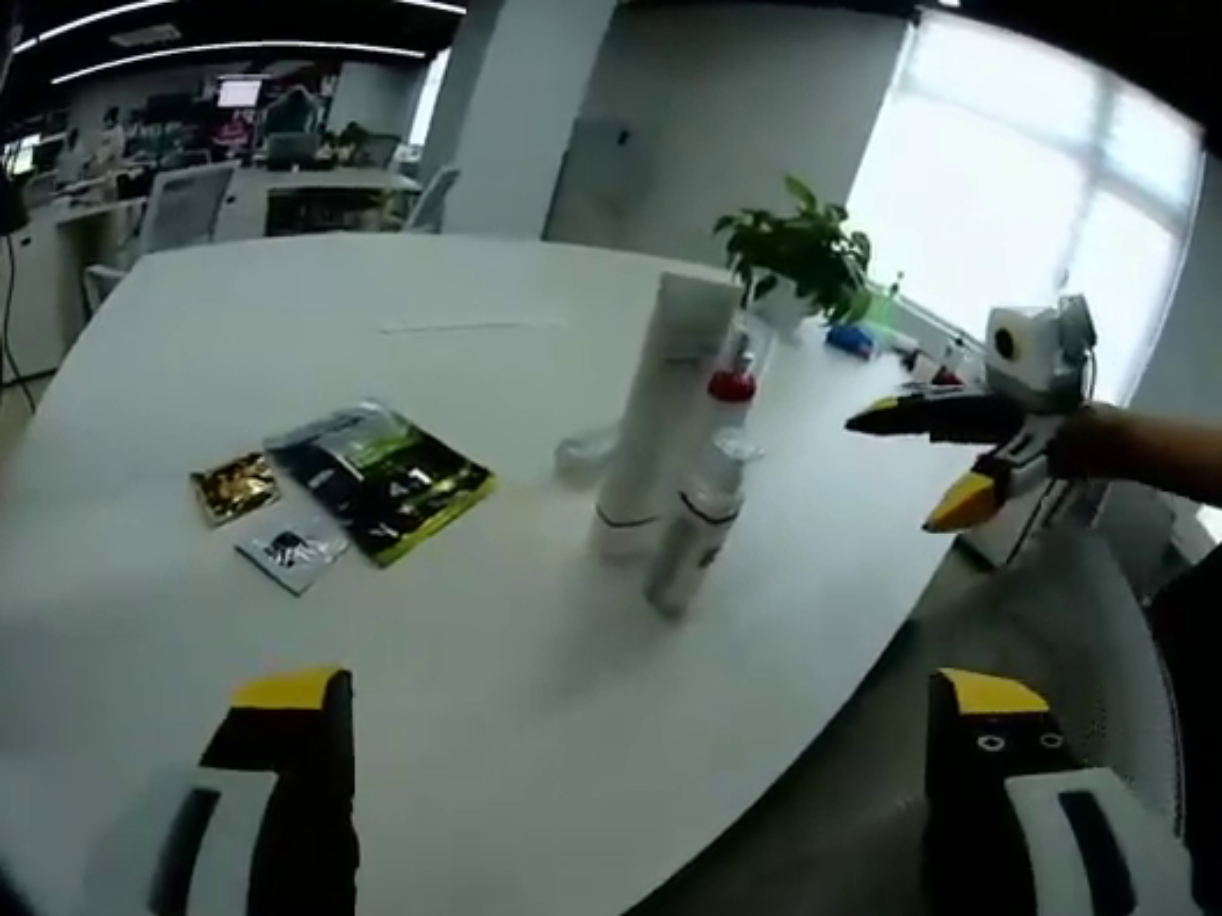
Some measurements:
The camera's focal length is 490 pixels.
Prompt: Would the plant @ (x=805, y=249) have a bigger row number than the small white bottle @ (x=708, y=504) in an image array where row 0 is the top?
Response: no

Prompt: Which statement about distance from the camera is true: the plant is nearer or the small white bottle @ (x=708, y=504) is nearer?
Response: the small white bottle is nearer

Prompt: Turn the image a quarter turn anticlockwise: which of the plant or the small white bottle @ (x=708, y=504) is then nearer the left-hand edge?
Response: the plant

